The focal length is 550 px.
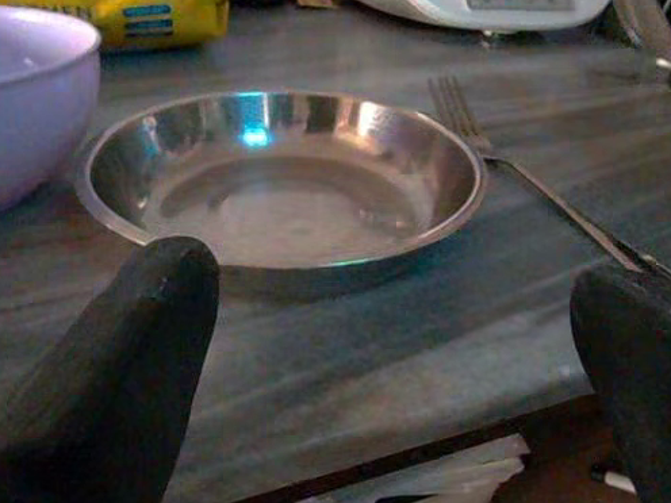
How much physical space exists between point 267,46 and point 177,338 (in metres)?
0.428

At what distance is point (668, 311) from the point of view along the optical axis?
7.3 cm

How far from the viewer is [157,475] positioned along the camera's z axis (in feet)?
0.247

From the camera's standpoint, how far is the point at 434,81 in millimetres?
406

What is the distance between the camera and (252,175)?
251mm

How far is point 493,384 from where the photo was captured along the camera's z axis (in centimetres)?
16.2

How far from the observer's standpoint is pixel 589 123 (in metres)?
0.353

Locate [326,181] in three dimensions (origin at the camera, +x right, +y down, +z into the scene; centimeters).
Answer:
(-0.4, -3.2, 25.1)

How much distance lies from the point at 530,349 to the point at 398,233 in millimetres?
71

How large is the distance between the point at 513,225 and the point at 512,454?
530 millimetres

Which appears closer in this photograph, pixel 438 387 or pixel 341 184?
pixel 438 387

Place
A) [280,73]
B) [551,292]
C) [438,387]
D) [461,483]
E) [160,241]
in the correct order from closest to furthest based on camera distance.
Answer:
[160,241] < [438,387] < [551,292] < [280,73] < [461,483]

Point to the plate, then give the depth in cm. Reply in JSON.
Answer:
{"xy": [283, 180], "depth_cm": 25.1}

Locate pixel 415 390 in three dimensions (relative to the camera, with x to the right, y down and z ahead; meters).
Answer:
(0.024, 0.041, 0.159)

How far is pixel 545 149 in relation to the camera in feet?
1.018

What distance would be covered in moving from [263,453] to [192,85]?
0.289 metres

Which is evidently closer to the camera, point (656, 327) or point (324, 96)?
point (656, 327)

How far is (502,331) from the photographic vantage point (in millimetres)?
180
